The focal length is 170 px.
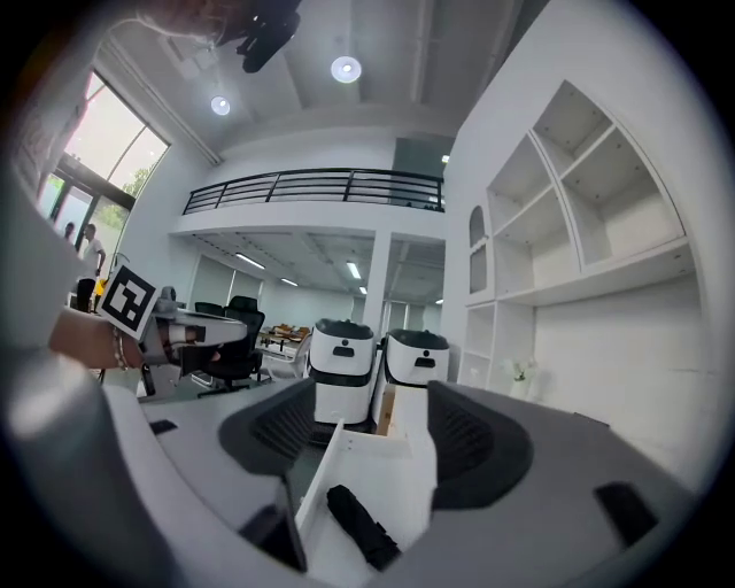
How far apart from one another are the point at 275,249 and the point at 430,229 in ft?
11.810

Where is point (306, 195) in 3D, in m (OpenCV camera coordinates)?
(-1.122, -1.770, 2.715)

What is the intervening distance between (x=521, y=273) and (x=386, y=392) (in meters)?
1.004

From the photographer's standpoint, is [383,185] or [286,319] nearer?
[383,185]

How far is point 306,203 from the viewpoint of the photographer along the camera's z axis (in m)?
2.439

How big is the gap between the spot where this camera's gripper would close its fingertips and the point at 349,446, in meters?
0.602

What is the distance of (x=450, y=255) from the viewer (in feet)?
6.528

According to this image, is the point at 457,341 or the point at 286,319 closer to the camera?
the point at 457,341

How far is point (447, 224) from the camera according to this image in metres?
2.212

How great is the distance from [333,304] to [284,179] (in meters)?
3.919

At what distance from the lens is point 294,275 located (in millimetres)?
5415

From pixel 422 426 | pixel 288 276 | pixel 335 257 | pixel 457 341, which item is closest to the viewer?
pixel 422 426

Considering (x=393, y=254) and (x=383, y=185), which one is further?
(x=393, y=254)

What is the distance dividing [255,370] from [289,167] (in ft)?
12.825

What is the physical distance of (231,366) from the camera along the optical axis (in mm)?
1349

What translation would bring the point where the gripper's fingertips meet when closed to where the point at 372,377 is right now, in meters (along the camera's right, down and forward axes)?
(0.036, 0.726, 1.460)

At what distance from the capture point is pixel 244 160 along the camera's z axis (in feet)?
10.596

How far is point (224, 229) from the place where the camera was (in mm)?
2595

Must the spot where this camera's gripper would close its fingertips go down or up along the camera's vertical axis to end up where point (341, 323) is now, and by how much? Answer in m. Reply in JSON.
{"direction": "down", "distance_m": 0.170}

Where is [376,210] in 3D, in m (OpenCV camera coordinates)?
(0.094, -1.233, 2.357)

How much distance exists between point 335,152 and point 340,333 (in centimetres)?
384.2

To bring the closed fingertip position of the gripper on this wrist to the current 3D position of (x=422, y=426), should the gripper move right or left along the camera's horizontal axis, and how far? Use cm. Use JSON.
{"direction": "right", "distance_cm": 19.1}

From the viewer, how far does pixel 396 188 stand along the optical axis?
264.4 cm

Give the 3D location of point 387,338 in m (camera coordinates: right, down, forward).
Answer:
(0.170, 0.401, 1.603)

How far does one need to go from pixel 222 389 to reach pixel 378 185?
360.6 cm

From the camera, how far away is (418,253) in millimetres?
3210

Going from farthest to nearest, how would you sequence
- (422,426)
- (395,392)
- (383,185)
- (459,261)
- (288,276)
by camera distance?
1. (288,276)
2. (383,185)
3. (459,261)
4. (395,392)
5. (422,426)
